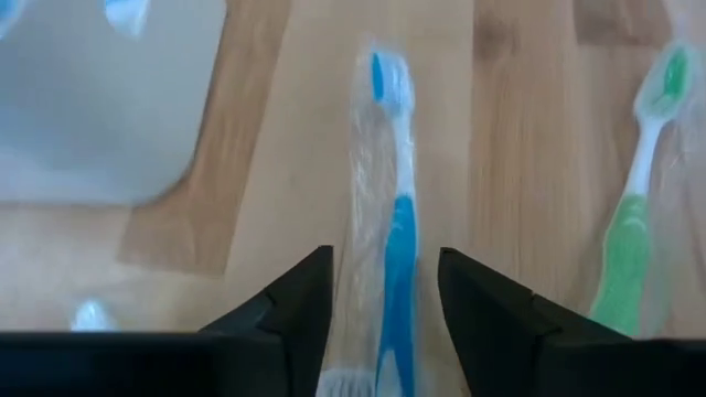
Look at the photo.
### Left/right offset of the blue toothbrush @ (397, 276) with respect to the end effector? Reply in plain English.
Approximately 0.5 centimetres to the right.

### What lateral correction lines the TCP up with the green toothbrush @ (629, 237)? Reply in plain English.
For the green toothbrush @ (629, 237): 8.5 centimetres to the right.

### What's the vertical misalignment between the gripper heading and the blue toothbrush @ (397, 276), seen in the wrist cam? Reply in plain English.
Around 1.4 centimetres down, I think.

